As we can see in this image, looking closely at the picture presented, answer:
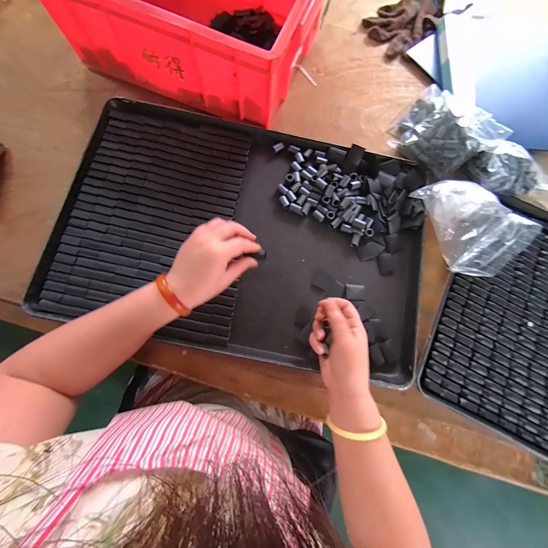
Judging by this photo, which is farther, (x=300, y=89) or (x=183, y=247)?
(x=300, y=89)

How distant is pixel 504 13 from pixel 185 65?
740 mm

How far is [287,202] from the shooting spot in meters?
0.444

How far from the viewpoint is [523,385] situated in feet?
1.332

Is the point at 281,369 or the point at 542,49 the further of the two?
the point at 542,49

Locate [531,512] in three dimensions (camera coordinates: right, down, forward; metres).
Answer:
(1.149, 1.067, 1.138)

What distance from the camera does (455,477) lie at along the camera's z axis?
1.085m

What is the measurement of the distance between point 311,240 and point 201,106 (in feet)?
1.070

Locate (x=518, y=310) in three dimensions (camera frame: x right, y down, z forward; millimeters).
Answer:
(411, 62, 428)

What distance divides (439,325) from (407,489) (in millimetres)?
234

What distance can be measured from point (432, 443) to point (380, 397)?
11.5 cm

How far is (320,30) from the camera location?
551mm

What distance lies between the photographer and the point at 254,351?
39.9 centimetres

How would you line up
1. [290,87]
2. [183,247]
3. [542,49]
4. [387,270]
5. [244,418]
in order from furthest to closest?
1. [542,49]
2. [290,87]
3. [387,270]
4. [244,418]
5. [183,247]

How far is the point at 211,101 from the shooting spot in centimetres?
46.1

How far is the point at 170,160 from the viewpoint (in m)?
0.434

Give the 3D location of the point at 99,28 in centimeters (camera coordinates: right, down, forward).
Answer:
(-28.0, -39.4, 41.0)

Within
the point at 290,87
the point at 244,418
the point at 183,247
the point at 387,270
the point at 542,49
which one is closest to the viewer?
the point at 183,247

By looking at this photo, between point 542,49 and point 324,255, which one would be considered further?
point 542,49

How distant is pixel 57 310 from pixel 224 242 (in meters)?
0.282

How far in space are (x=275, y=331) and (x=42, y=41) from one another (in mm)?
806

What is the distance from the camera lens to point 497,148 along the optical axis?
1.438ft

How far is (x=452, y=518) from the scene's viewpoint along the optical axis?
1050mm
